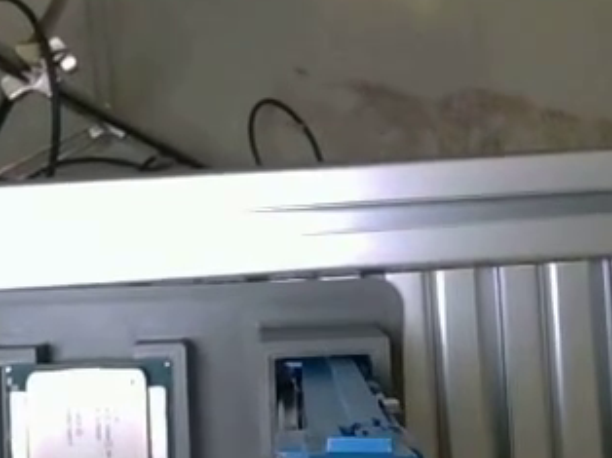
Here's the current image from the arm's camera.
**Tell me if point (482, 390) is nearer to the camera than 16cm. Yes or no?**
No

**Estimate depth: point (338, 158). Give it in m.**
I'd estimate 1.100m.

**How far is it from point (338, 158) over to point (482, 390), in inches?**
33.5in or so.

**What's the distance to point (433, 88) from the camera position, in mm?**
1112mm from the camera.

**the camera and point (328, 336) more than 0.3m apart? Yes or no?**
No

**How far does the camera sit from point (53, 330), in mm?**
Estimated at 251mm.

